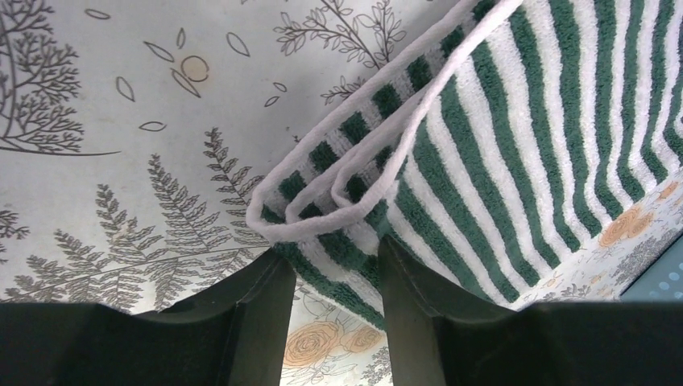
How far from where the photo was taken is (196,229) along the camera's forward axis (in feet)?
0.418

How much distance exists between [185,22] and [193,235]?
0.238 ft

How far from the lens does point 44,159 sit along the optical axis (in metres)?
0.096

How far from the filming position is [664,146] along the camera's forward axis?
0.201 m

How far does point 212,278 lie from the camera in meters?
0.143

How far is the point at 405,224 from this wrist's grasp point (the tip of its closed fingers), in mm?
31

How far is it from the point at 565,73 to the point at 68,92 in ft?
0.578

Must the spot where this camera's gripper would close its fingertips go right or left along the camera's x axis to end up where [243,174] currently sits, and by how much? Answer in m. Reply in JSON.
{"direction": "left", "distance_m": 0.033}

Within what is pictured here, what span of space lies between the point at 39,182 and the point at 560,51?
0.610 feet

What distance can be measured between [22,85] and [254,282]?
0.076 m

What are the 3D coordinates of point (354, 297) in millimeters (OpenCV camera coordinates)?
(5, 47, 158)

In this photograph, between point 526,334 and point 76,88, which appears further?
point 76,88

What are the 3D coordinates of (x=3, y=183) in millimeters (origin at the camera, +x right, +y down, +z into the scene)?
(-93, -3, 95)

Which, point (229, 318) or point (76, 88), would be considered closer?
point (229, 318)

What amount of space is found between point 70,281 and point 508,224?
191 millimetres

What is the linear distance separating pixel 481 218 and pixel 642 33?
10.8 centimetres

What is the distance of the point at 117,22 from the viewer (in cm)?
8.6

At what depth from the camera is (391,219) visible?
0.147 meters

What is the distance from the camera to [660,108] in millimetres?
185

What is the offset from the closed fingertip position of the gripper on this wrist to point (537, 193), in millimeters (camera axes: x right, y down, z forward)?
(102, -21, 27)

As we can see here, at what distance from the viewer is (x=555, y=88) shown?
0.146m

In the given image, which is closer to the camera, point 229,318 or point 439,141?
point 229,318

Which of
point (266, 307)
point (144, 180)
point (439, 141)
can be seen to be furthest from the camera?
point (439, 141)

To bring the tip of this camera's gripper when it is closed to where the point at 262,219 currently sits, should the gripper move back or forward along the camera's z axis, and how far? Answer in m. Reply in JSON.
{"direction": "back", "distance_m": 0.019}

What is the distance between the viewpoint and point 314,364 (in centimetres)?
21.2

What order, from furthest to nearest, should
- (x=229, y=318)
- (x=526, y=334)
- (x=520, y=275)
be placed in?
(x=520, y=275) > (x=229, y=318) > (x=526, y=334)

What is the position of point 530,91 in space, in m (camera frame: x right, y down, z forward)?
(0.077, -0.043, 0.142)
